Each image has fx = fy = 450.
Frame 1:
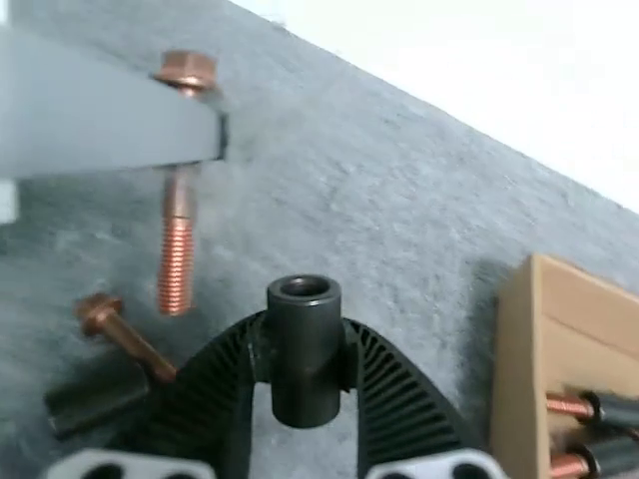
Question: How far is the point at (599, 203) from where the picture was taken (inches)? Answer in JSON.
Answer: {"estimate_in": 16.0}

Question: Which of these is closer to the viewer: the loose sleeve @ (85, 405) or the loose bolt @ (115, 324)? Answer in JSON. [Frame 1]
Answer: {"estimate": "loose sleeve"}

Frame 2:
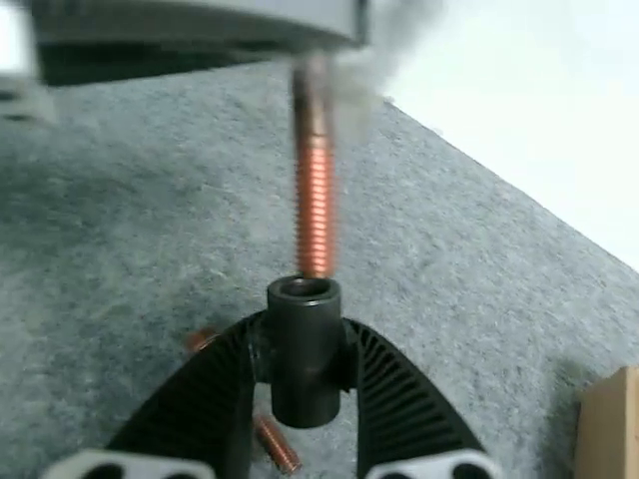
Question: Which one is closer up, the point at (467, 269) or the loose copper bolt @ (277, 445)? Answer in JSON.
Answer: {"estimate": "loose copper bolt @ (277, 445)"}

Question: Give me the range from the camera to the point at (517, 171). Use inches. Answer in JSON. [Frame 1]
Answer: {"estimate_in": 15.7}

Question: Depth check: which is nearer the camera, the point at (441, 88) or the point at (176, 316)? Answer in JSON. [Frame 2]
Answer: {"estimate": "point at (176, 316)"}

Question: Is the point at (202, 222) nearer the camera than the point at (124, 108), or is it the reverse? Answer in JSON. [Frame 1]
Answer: {"estimate": "point at (124, 108)"}

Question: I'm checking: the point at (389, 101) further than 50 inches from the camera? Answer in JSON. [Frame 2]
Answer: {"estimate": false}

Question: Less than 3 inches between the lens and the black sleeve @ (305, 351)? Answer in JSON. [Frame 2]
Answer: {"estimate": false}

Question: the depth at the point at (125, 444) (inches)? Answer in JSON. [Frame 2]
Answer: {"estimate_in": 2.9}

